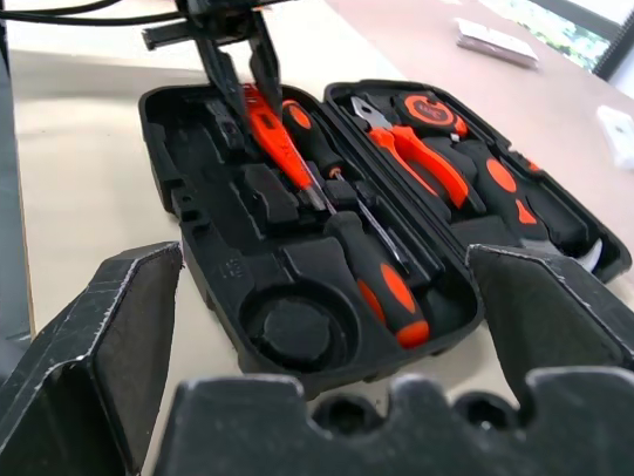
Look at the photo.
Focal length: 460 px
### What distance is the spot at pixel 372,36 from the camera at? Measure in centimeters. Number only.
63.1

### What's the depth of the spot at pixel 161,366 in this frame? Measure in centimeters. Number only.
8.0

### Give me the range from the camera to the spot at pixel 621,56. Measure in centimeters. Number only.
74.8

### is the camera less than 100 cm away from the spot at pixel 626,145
yes

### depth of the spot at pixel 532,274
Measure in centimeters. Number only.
7.9

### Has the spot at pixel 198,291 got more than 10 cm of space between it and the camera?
yes

